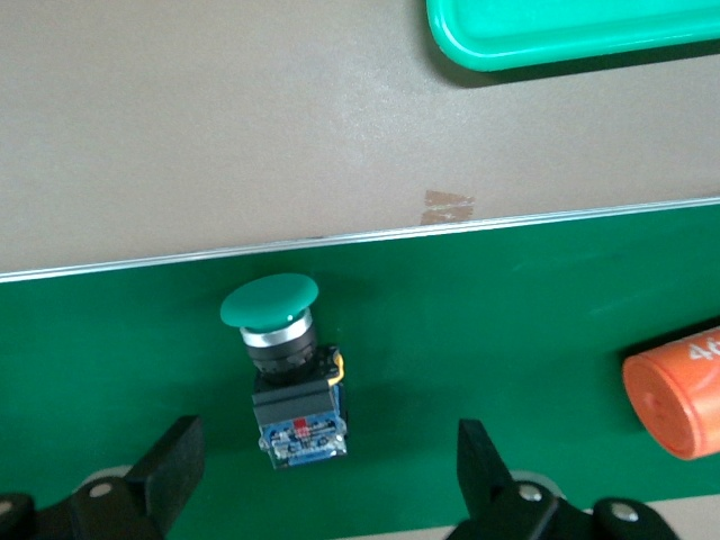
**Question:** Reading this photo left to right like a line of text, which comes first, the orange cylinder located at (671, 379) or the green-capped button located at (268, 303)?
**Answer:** The green-capped button.

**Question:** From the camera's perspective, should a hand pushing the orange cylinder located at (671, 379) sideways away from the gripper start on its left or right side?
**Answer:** Left.

